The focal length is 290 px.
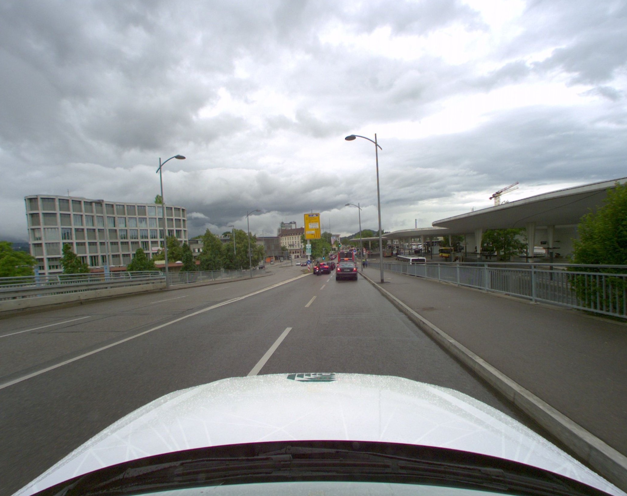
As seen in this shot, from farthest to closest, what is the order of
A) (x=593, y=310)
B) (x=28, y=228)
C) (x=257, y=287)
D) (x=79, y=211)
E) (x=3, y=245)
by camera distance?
(x=79, y=211) → (x=28, y=228) → (x=3, y=245) → (x=257, y=287) → (x=593, y=310)

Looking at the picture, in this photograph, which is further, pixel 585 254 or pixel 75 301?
pixel 75 301

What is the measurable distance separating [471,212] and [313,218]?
23932 mm

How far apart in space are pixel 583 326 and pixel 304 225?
39.3 m

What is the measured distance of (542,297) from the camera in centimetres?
713

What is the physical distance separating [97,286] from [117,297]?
3.94 ft

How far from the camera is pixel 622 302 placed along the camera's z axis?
511 cm

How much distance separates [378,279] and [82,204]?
88226 millimetres

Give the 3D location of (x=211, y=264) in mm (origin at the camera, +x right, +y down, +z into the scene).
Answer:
(-11279, 1802, 32185)

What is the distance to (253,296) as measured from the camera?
12605 mm

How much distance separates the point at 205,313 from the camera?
27.9ft

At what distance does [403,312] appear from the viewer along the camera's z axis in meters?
8.41

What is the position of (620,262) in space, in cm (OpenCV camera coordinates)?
(534, 25, 523)

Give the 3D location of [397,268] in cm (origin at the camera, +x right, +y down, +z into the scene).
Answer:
(759, 184, 2669)

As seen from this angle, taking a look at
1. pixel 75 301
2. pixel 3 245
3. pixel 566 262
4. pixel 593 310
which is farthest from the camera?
pixel 3 245

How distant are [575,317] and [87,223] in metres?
98.4

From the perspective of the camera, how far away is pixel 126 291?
1498 centimetres

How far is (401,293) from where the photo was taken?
37.4ft

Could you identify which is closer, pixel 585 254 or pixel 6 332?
pixel 585 254

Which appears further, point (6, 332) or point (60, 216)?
point (60, 216)

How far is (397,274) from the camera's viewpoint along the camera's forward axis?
76.0 ft

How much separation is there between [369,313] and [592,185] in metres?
11.6

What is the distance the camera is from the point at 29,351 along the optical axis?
4976 millimetres
